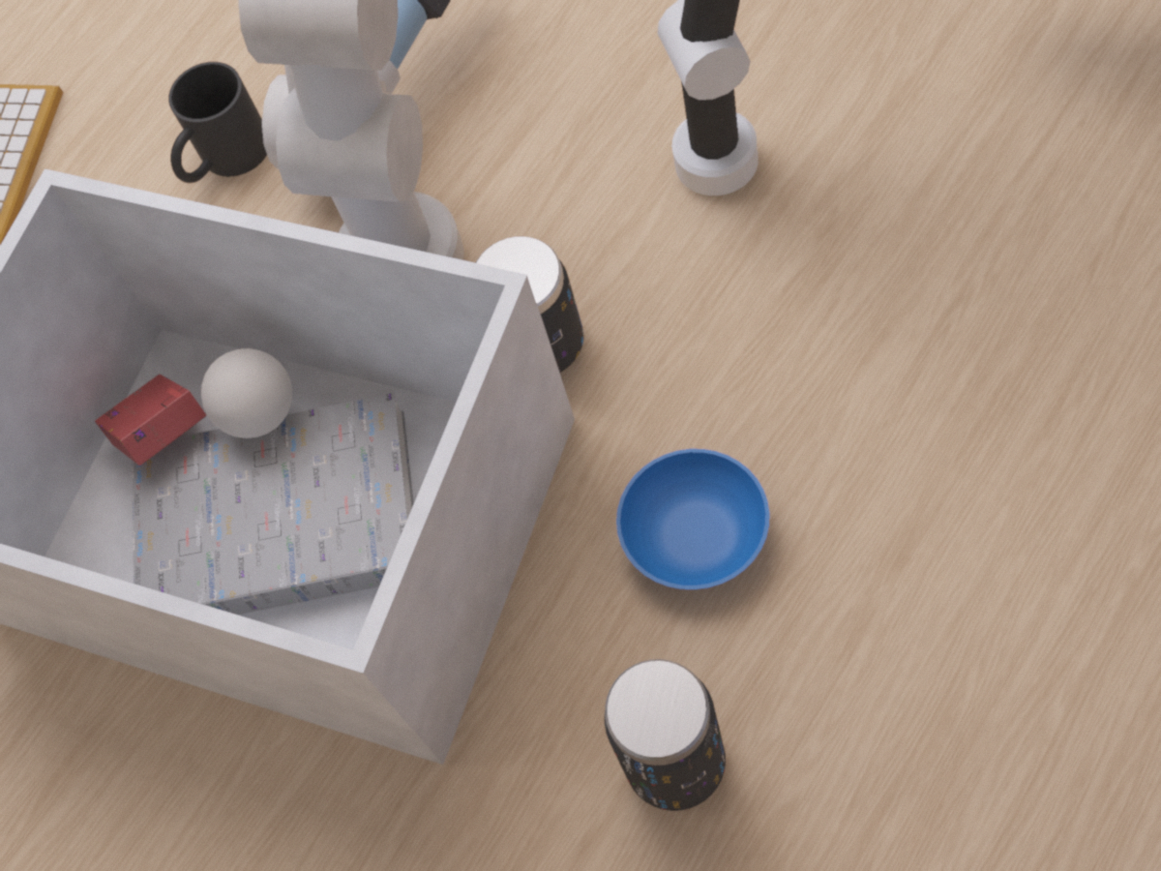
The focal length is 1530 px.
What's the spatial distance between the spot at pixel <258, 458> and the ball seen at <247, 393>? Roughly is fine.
It comes to 7 cm.
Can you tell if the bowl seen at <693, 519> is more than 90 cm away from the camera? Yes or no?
Yes
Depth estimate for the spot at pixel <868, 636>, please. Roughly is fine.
The spot at pixel <868, 636> sits about 114 cm away.
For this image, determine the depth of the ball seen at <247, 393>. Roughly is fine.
120 cm from the camera.
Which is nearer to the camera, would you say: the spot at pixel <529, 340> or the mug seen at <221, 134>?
The spot at pixel <529, 340>, I think.
